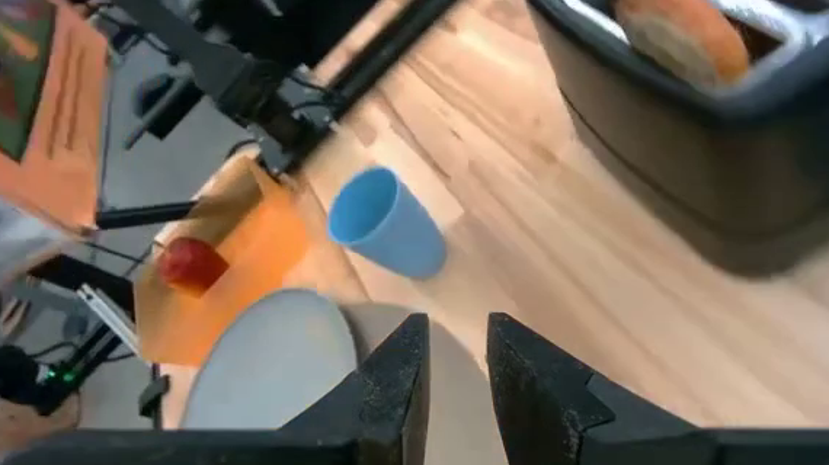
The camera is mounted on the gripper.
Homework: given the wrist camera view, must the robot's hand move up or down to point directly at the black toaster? up
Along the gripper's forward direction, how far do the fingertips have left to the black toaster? 12.6 cm
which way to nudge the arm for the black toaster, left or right right
